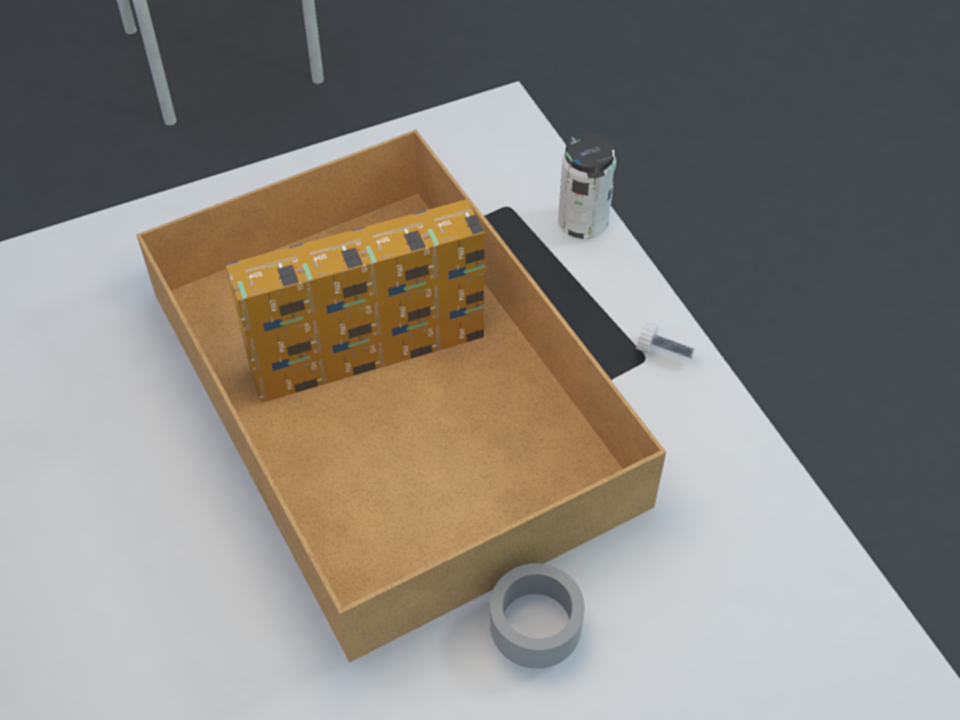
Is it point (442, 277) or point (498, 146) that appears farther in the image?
point (498, 146)

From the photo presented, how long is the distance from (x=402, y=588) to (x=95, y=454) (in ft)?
1.530

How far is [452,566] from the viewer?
1323 mm

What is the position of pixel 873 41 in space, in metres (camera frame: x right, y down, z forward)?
(1.017, -0.823, 3.241)

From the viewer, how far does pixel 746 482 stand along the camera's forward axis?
1.506 m

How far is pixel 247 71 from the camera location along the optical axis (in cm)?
316.3

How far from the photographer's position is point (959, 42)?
10.627 feet

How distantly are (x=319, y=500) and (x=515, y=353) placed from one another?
323 mm

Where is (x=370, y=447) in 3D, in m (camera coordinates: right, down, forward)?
(-0.134, 0.107, 1.531)

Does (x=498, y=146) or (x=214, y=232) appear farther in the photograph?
(x=498, y=146)

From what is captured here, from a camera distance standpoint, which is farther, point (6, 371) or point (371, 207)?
point (371, 207)

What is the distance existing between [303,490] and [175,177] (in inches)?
64.23

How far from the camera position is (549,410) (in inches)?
61.64

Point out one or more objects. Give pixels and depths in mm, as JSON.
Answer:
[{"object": "box", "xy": [360, 299], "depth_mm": 1488}]

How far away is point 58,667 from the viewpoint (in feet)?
4.465

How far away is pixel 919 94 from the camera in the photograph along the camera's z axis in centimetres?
311.6

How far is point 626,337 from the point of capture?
164.0cm

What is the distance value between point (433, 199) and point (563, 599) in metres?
0.623
